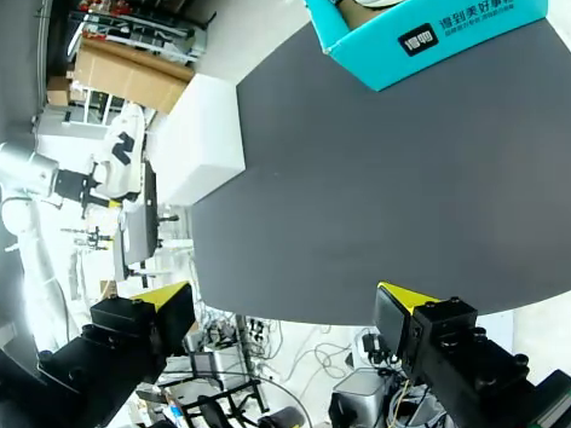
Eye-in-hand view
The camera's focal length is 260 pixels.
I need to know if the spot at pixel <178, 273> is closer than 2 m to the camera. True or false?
false
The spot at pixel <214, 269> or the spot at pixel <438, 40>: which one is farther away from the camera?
the spot at pixel <214, 269>
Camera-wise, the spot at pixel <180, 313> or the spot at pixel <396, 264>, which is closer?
the spot at pixel <180, 313>
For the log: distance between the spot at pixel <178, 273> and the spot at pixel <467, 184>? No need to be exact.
3.28 m
